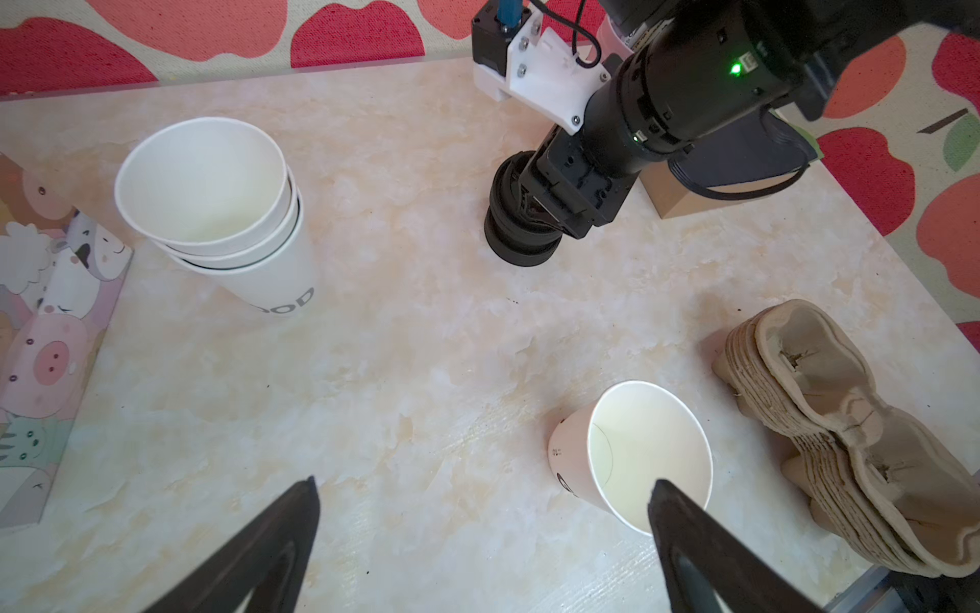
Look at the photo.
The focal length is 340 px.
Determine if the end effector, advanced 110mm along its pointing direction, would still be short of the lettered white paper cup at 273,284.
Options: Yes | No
Yes
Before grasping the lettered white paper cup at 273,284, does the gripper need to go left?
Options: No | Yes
Yes
